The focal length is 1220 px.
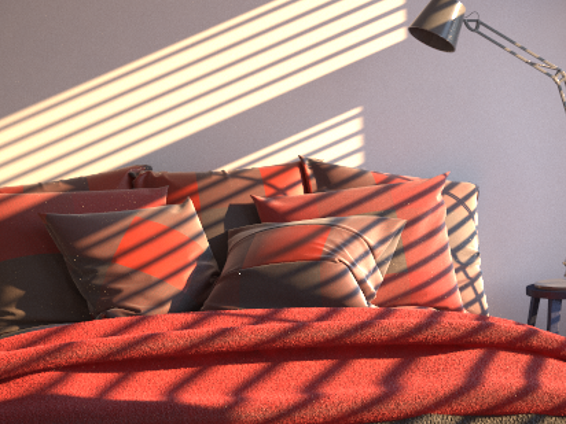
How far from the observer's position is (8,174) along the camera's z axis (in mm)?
4923

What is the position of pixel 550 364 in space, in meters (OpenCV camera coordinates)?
(0.68, 0.39, 3.07)

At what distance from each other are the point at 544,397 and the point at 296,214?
1754 millimetres

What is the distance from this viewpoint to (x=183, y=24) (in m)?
4.95

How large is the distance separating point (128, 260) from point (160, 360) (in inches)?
42.7

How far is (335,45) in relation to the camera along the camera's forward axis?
16.5 ft

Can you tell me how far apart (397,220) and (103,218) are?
1038mm

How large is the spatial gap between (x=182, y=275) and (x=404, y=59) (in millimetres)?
1481

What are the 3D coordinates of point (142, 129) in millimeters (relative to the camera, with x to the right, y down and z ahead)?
(-570, -332, 4960)

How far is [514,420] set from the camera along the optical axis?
9.42 feet

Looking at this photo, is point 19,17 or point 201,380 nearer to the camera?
point 201,380

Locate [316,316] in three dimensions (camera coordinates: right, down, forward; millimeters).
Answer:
(94, 293, 3390)

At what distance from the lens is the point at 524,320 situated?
5.16 meters

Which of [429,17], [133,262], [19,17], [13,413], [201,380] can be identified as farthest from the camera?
[19,17]

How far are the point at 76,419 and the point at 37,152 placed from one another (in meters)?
2.32

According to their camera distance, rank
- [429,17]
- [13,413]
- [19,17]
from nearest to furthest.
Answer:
[13,413] → [429,17] → [19,17]

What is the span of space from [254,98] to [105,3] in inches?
27.7

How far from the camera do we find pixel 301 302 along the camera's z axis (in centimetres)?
393

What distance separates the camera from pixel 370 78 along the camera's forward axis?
198 inches

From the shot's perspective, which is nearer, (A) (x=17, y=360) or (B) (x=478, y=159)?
(A) (x=17, y=360)

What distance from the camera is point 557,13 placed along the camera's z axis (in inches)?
201

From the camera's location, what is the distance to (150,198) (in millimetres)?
4575

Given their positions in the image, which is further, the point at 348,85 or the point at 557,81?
the point at 348,85
